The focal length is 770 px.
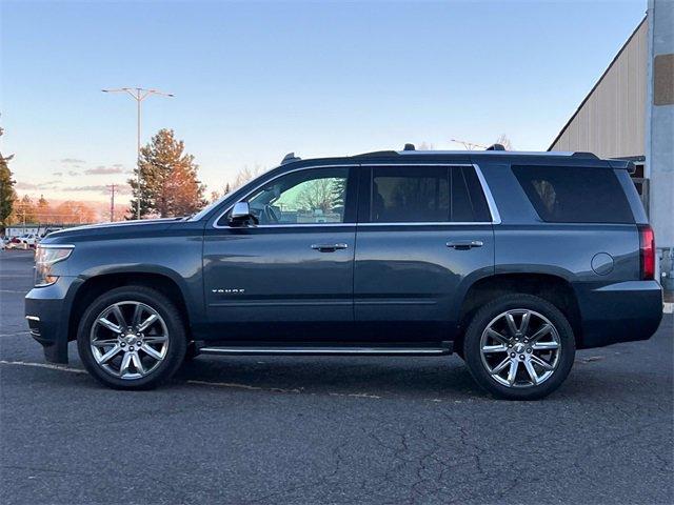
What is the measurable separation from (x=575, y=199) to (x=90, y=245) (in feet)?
13.1

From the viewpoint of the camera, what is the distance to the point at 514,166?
21.1 ft

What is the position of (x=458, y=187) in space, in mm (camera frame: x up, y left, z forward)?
(534, -1003, 6387)

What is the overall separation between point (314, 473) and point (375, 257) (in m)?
2.24

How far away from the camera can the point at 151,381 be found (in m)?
6.28

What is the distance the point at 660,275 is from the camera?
15.8m

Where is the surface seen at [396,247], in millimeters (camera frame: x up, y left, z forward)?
(38, -475, 6184)

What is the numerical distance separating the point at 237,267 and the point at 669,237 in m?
14.1

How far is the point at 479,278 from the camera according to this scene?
6176mm

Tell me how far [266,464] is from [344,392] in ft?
6.55

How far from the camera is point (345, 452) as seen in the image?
473 cm

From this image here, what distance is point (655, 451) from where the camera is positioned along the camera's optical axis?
15.8 ft

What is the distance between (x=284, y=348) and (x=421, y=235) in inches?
56.6

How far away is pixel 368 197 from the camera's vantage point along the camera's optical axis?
21.0 ft

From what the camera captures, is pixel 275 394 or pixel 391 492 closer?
pixel 391 492

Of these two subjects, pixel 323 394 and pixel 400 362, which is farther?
pixel 400 362

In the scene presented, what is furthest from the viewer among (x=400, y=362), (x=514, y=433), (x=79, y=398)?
(x=400, y=362)

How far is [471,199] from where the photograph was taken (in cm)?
635

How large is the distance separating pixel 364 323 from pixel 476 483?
7.16ft

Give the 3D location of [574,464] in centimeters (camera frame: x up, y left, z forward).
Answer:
(-125, -139, 454)

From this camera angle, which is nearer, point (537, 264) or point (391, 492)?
point (391, 492)

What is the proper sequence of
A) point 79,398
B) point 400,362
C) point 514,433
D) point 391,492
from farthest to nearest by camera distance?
point 400,362 → point 79,398 → point 514,433 → point 391,492

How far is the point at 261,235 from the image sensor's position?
6.28 metres
